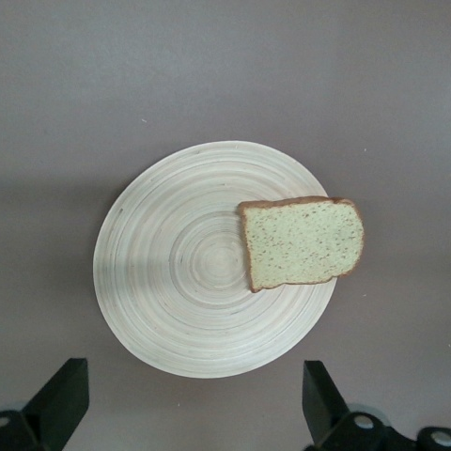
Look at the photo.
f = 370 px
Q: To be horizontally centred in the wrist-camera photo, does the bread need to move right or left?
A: left
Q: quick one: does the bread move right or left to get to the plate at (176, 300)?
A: left
